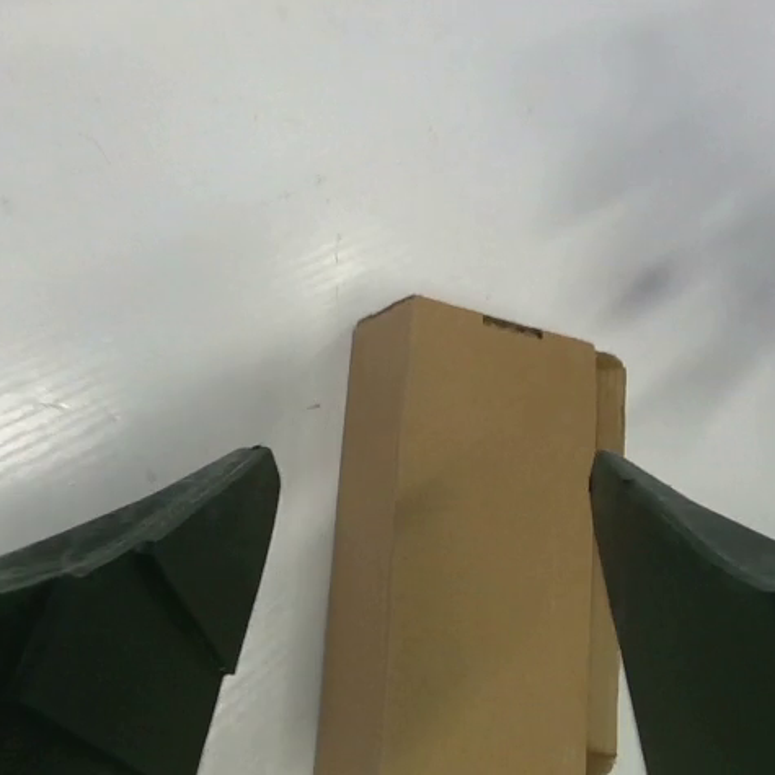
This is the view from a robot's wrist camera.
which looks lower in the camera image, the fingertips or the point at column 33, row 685 the point at column 33, row 685
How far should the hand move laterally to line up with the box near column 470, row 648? right by 1.3 centimeters
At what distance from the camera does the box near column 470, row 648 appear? 22.3 centimeters
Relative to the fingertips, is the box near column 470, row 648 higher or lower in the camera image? lower
